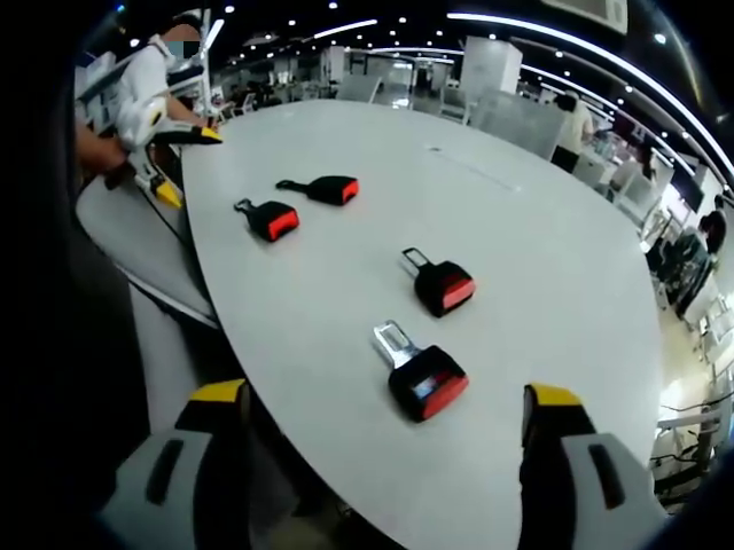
Quick one: depth of the surface at <306, 346>? Answer: approximately 0.205 metres
From the camera, how far is the surface at <305, 87>? Answer: approximately 3.878 metres
For this image, determine the depth of the surface at <328, 414>. Answer: approximately 0.166 metres
How far is the surface at <211, 158> from the surface at <516, 260>? Answer: approximately 0.869 metres
In terms of distance from the camera, by what margin does the surface at <478, 123> exceed the surface at <211, 158>? Answer: approximately 0.364 metres
Depth-wise, the surface at <430, 81> or the surface at <516, 260>: which comes first? Answer: the surface at <516, 260>
